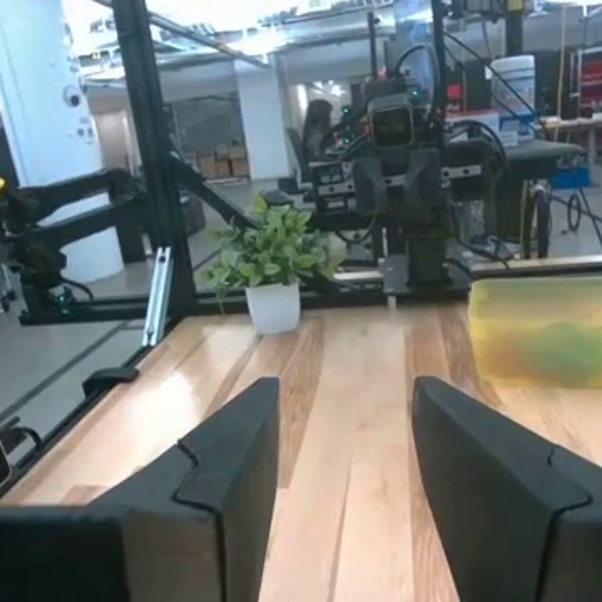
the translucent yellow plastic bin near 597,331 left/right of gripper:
right
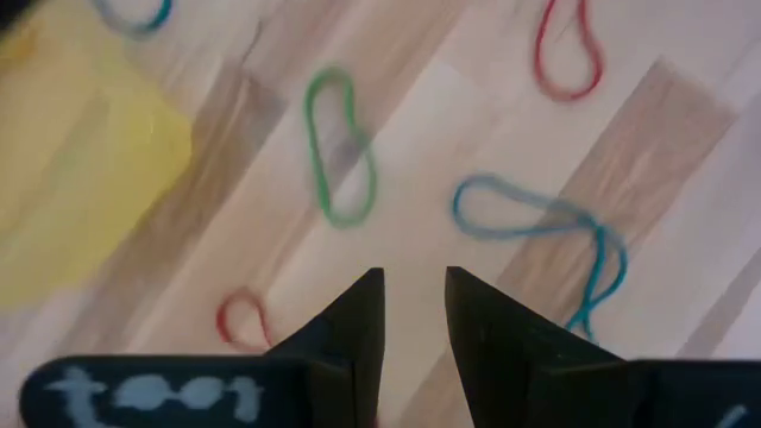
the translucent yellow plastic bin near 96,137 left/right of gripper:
left
